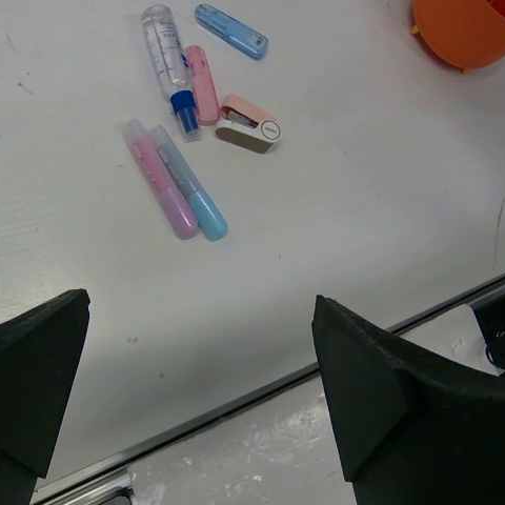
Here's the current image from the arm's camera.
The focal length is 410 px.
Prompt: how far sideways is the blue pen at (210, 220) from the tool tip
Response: Right by 1 mm.

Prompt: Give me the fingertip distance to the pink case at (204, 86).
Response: 321 mm.

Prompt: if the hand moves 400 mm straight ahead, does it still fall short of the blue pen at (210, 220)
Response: No.

